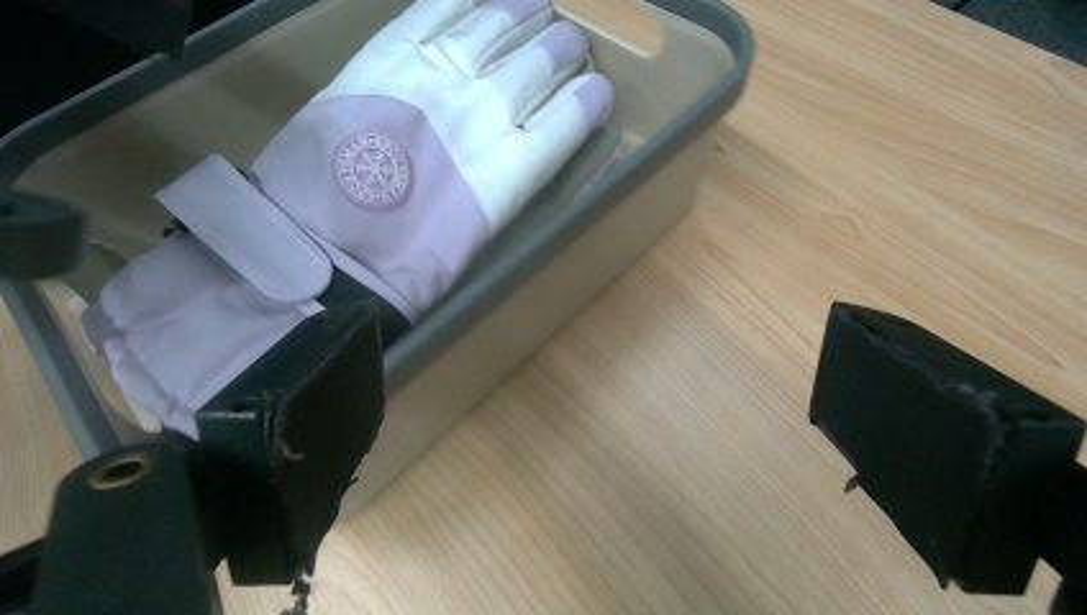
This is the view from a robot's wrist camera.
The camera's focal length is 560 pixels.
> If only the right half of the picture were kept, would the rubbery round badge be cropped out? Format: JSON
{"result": "yes"}
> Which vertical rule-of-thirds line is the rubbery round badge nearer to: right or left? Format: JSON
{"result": "left"}
